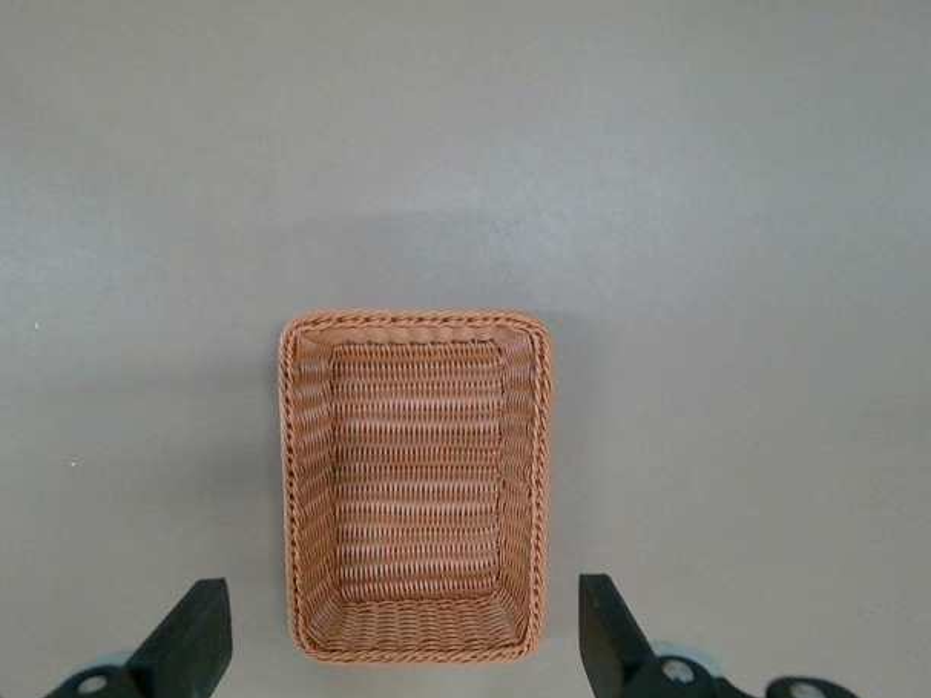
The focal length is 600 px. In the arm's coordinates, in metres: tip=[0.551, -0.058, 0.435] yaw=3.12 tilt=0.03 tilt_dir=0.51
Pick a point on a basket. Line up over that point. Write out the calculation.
Basket: pixel (414, 413)
Where the gripper would land: (440, 374)
Gap right in the image ≈ -0.025 m
Gap up in the image ≈ -0.039 m
Image right, in the arm's axes = (cos(yaw), sin(yaw)) = (cos(3.12), sin(3.12)) = (-1.000, 0.022)
Image up, in the arm's axes = (-sin(yaw), cos(yaw)) = (-0.022, -1.000)
Move = gap right × image right + gap up × image up = -0.025 × (-1.000, 0.022) + (-0.039) × (-0.022, -1.000) = (0.026, 0.038) m
Goal = tip + move = (0.551, -0.058) + (0.026, 0.038) = (0.577, -0.020) m
Length of the move = √(0.026² + 0.038²) = 0.046 m
Lined up already (within 0.02 m)? 0.046 ≥ 0.02, so no
